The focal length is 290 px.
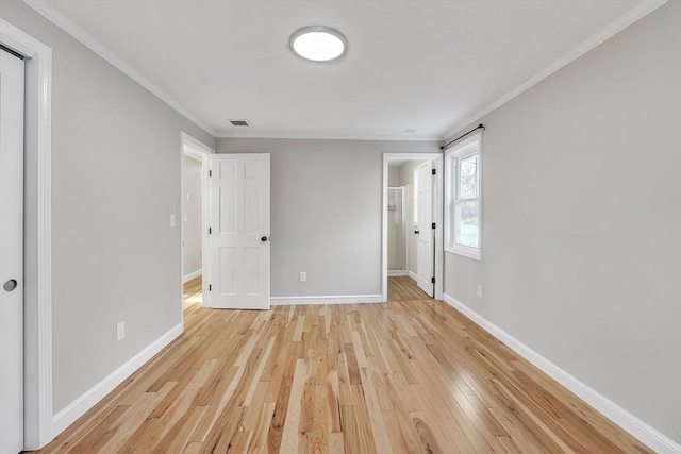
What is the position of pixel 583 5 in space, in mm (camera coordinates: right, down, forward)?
(1307, -1189, 1544)

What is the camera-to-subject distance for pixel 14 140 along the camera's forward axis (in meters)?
1.44

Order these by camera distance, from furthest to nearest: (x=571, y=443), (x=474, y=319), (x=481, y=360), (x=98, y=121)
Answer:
1. (x=474, y=319)
2. (x=481, y=360)
3. (x=98, y=121)
4. (x=571, y=443)

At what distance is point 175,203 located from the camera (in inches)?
113

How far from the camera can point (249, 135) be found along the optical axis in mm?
3861

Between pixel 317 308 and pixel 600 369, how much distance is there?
9.15ft

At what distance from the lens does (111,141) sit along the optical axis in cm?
204

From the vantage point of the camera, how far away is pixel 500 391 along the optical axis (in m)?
1.99

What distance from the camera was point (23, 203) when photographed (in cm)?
150

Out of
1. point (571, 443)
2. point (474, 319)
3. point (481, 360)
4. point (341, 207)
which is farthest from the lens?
point (341, 207)

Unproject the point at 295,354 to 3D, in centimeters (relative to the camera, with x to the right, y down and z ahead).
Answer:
(-40, 113, 254)

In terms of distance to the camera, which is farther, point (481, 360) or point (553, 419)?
point (481, 360)

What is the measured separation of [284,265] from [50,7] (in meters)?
3.06

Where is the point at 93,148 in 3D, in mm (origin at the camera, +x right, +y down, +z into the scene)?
(-1616, -514, 1876)

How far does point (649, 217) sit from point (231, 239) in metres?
3.80

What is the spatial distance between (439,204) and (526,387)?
8.27ft

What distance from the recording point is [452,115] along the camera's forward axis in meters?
3.22

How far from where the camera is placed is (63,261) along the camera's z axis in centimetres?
167

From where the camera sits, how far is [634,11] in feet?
5.10

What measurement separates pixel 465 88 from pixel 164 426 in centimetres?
332

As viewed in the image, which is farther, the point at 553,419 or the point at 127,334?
the point at 127,334

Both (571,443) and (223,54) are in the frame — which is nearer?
(571,443)

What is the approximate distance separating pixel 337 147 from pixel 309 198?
0.81 m
